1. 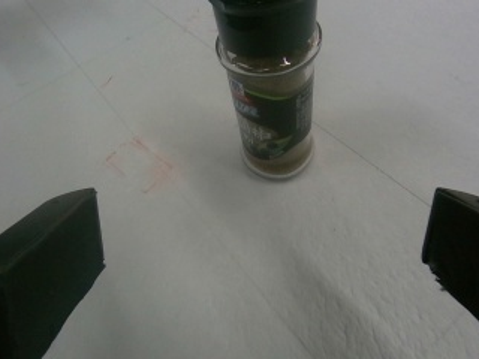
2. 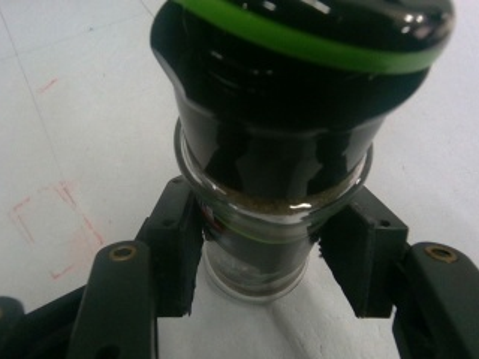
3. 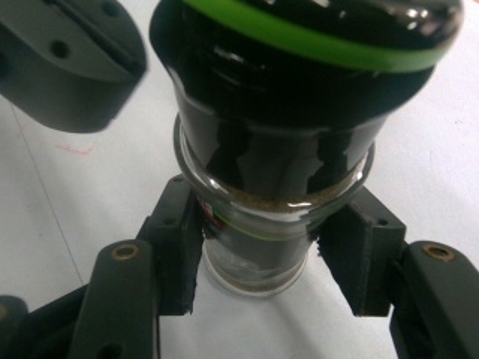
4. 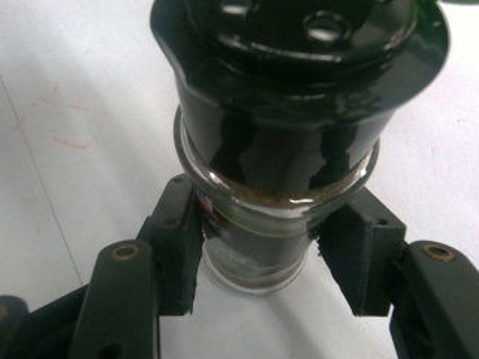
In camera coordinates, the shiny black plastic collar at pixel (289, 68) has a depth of 39 millimetres.
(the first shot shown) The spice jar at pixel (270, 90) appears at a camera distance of 129 millimetres.
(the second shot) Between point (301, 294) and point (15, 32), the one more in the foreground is point (301, 294).
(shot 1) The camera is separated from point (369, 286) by 146 millimetres.
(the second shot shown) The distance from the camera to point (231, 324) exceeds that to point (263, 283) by 26 millimetres.
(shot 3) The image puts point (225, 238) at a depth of 72 millimetres.
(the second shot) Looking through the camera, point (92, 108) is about 179 millimetres away.
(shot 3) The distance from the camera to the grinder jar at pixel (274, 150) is 46 millimetres.
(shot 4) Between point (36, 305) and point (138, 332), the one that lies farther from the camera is point (36, 305).
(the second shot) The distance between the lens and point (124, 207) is 147 millimetres.
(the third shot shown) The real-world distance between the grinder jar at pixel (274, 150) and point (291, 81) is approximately 10 millimetres.
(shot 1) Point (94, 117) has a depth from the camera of 236 millimetres.
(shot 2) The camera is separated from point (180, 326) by 121 millimetres.
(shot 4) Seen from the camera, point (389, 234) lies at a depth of 72 millimetres.
